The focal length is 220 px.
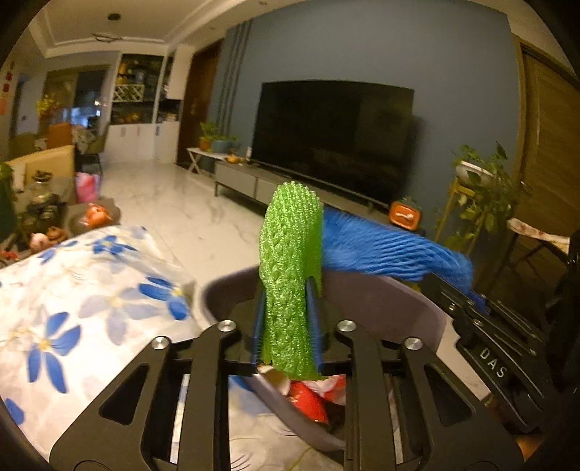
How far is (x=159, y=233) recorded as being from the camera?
1.410m

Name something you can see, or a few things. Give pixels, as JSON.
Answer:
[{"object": "green foam net sleeve", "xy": [292, 275]}]

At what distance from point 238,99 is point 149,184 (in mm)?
1550

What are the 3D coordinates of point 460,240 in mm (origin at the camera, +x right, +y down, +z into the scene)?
(857, 45, 856)

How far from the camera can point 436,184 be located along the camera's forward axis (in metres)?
1.215

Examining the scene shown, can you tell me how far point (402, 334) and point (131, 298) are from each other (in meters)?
0.358

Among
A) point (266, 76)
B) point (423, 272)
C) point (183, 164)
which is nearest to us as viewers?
point (423, 272)

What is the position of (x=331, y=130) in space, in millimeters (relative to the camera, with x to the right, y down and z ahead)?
(318, -744, 1505)

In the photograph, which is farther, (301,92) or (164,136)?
(164,136)

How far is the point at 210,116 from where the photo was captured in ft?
9.195

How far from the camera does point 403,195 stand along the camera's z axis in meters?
1.396

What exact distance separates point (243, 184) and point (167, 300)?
5.850 feet

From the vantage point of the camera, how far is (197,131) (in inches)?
124.71

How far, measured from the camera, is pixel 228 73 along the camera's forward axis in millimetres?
2374

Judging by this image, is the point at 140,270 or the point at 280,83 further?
the point at 280,83

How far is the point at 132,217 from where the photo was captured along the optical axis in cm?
153.5

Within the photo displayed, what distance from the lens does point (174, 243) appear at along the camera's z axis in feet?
4.381

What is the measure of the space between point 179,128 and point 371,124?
3767mm
